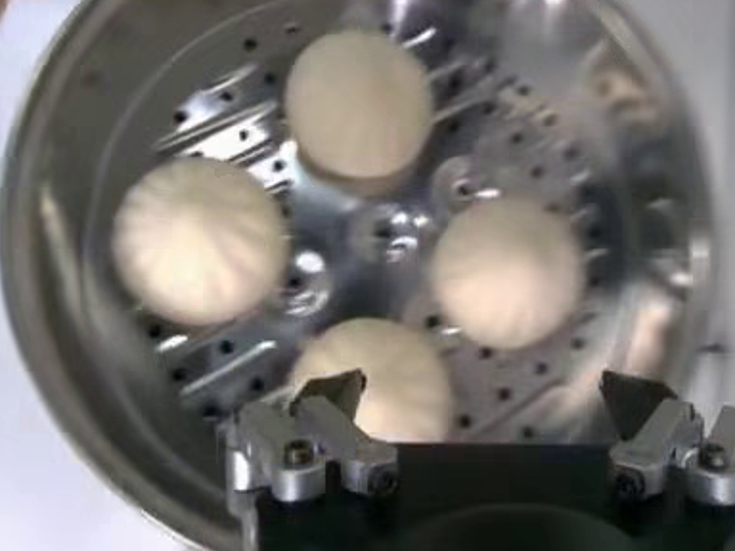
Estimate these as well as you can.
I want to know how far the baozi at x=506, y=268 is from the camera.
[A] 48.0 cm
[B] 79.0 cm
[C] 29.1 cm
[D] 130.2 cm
C
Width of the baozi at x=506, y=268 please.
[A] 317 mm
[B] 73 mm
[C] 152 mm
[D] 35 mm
B
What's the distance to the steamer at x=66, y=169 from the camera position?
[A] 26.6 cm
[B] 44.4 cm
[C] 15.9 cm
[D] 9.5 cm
A
